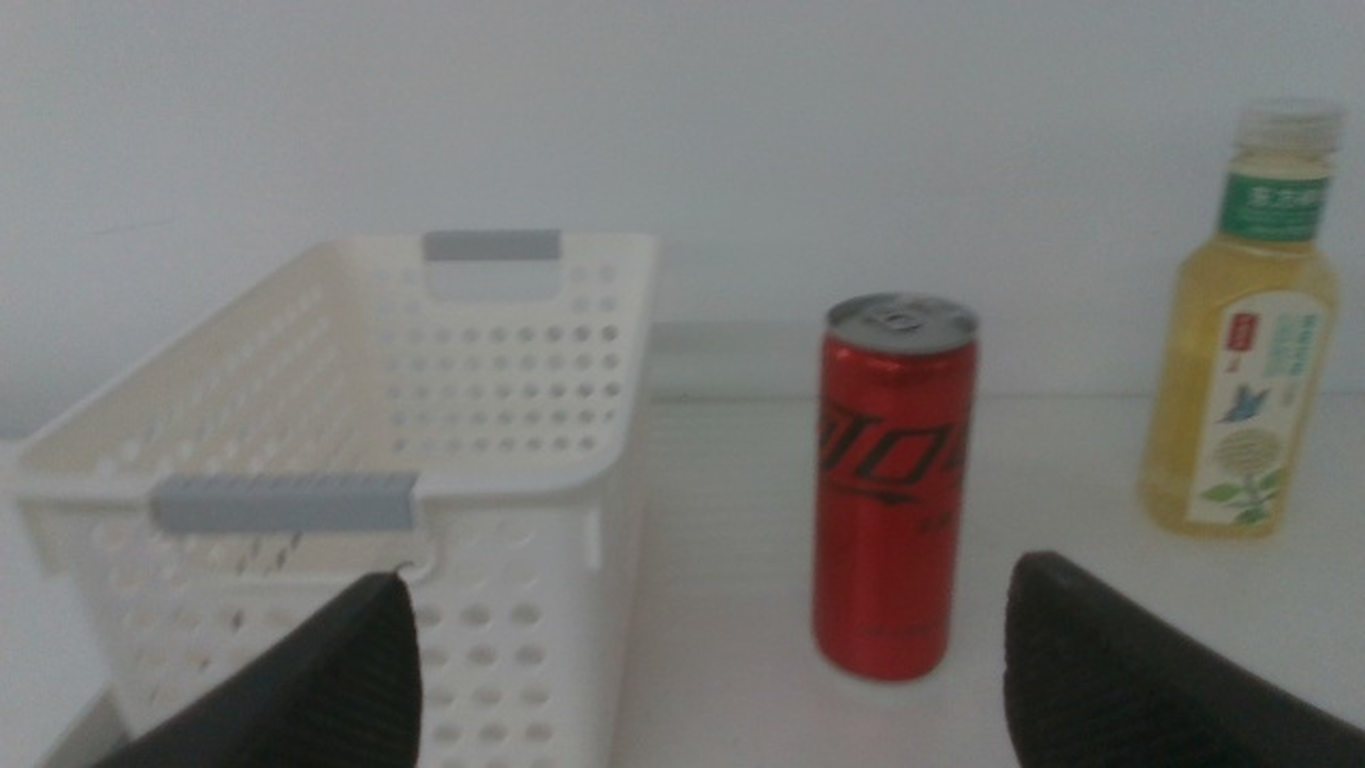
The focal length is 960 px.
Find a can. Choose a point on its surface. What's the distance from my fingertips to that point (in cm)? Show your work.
Where the fingertips would meet: pixel (723, 621), depth ≈ 11.9 cm
Can: pixel (896, 491), depth ≈ 34.1 cm
Ahead = object depth − fingertip depth = 34.1 − 11.9 = 22.2 cm
Right of the fingertips ≈ 6.8 cm
Down from the fingertips ≈ 0.8 cm
Total distance = √(ahead² + right² + down²) = √(22.2² + 6.8² + 0.8²) = 23.2 cm
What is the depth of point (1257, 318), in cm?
42.7
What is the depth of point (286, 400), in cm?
43.9
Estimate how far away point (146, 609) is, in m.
0.280
